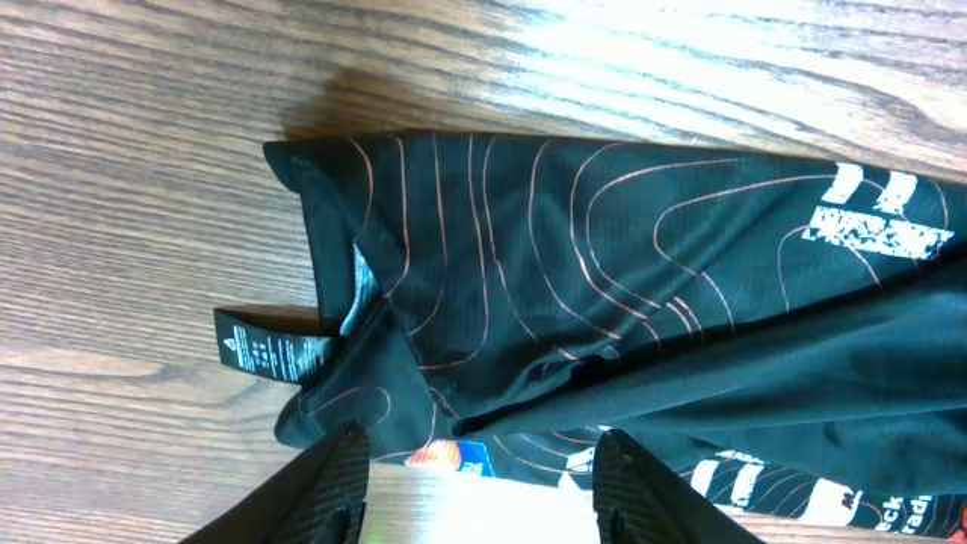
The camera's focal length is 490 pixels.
How far are you from the black garment at (697, 296)? Measure from the fingertips.
Answer:
Around 112 mm.
How far are you from the black tag? Measure from the fingertips.
Answer:
Around 129 mm.
